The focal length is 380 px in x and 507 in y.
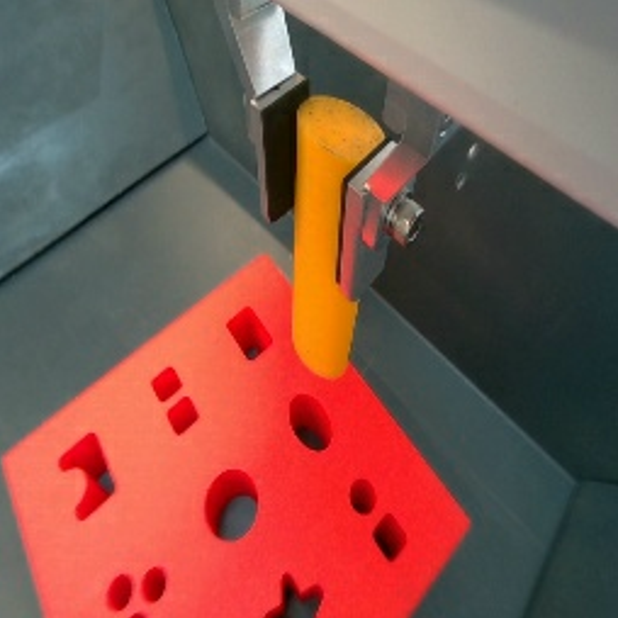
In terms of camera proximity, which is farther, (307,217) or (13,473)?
(13,473)

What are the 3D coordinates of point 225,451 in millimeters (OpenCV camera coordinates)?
(-59, 75, 267)

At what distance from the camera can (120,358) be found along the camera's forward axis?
13.84 inches

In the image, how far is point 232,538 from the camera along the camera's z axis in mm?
285

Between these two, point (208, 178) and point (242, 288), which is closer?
point (242, 288)

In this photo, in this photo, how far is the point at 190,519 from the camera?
246 mm

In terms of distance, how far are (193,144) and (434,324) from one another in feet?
1.126

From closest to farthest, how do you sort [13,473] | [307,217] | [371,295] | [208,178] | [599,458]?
[307,217] → [13,473] → [599,458] → [371,295] → [208,178]

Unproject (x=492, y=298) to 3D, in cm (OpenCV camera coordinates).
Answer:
(15.1, -0.7, 31.3)

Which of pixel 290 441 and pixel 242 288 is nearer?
pixel 290 441

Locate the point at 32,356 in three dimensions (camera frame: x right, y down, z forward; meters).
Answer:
(-0.260, 0.034, 0.349)

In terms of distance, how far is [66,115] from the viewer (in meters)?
0.413

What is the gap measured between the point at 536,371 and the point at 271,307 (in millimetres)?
219

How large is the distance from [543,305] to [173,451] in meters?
0.284

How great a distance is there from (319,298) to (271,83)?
6.9 cm

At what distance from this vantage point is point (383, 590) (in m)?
0.233

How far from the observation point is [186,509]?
0.248 metres

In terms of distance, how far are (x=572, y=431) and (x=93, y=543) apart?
35.6cm

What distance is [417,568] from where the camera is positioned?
238 millimetres

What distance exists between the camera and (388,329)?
14.75 inches

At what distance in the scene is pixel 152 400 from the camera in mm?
281

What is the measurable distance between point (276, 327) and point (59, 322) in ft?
0.738

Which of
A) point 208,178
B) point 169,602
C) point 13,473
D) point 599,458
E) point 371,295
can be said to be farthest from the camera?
point 208,178
